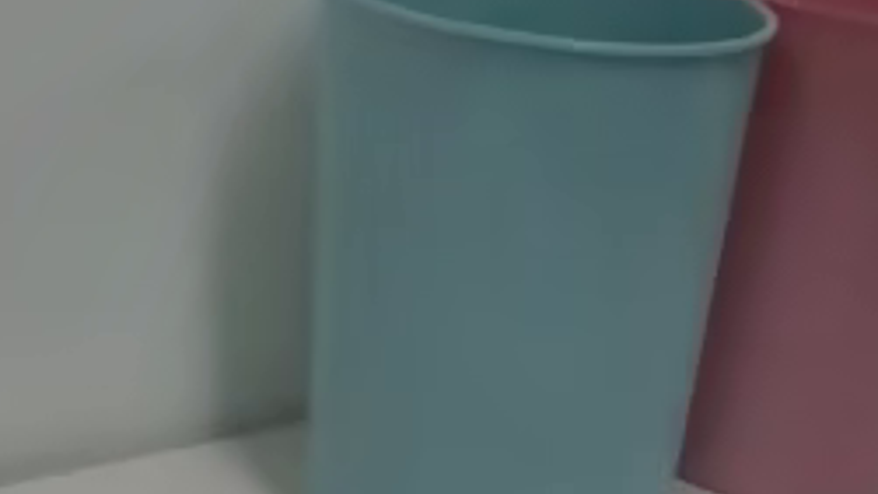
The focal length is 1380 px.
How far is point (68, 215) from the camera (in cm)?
51.9
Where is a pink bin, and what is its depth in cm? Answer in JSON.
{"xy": [876, 131], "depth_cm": 52.2}
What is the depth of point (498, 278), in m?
0.438
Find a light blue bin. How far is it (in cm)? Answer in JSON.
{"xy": [522, 215], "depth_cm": 43.0}
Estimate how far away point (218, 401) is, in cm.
58.6
